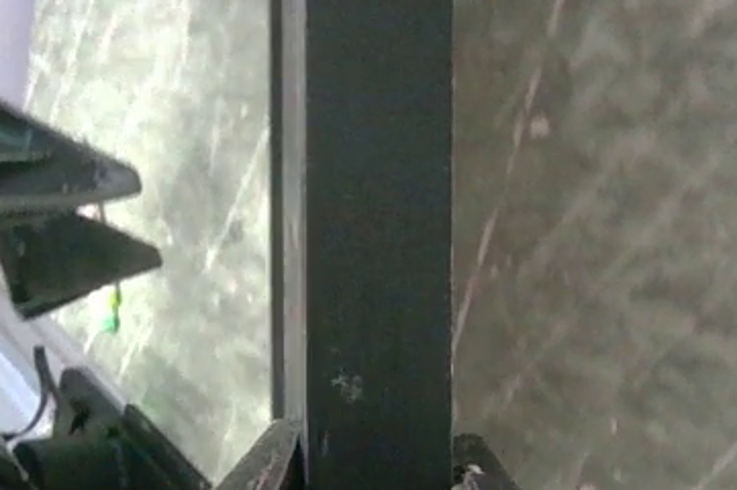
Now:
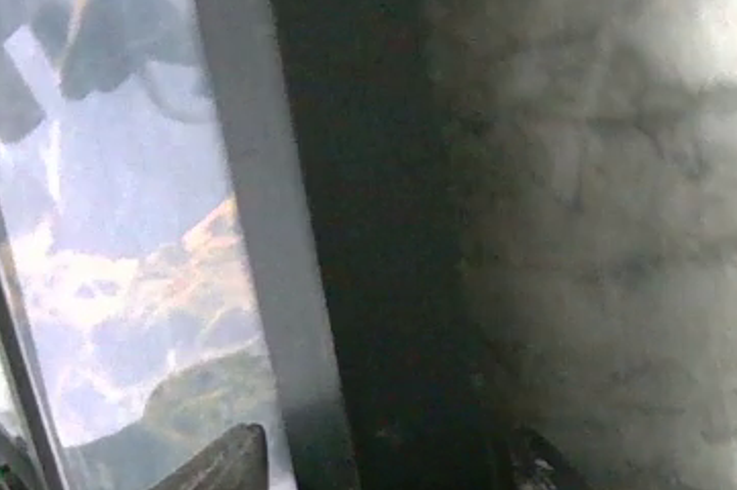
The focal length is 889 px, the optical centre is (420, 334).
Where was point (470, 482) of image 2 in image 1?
moved
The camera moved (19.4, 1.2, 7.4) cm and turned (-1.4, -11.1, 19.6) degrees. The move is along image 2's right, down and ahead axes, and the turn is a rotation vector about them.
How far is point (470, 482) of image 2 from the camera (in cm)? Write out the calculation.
In image 1: it moved, so can't triangulate
Estimated depth ~ 12.6 cm
